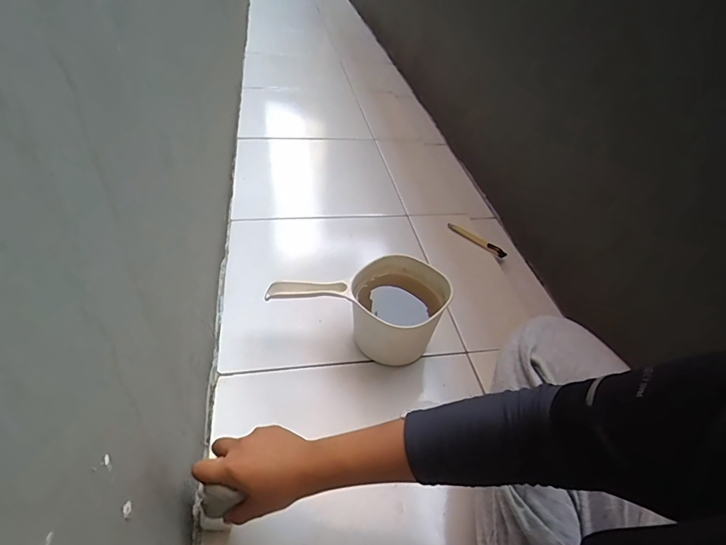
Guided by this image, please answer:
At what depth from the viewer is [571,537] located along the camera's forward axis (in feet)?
1.288

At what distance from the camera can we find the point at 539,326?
525mm

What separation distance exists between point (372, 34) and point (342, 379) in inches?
74.64

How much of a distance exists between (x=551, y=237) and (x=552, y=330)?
1.088 ft

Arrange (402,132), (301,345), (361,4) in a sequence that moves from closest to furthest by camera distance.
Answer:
1. (301,345)
2. (402,132)
3. (361,4)

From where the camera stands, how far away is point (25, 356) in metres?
0.188

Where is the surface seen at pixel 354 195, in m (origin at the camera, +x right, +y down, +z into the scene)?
(-0.026, -0.237, 1.322)

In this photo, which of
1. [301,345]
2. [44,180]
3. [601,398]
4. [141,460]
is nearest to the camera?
[44,180]

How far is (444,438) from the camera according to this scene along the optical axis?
1.219ft

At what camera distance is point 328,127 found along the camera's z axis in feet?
5.922

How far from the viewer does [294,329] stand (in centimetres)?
72.3

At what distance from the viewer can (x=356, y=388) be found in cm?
66.7

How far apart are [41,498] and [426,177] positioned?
110.8 cm

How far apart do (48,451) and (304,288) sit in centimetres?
44.2

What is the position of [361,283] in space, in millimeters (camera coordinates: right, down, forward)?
(-3, 18, 672)

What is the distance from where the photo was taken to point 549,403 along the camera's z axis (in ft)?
1.078

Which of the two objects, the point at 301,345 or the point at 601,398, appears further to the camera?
the point at 301,345

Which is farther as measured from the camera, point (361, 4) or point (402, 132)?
point (361, 4)

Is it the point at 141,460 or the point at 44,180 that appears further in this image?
the point at 141,460

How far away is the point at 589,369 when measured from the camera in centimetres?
46.0

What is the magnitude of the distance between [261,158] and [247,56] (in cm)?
68.6

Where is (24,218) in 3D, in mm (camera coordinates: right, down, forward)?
(-154, -24, 194)

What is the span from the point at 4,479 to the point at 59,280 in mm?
95
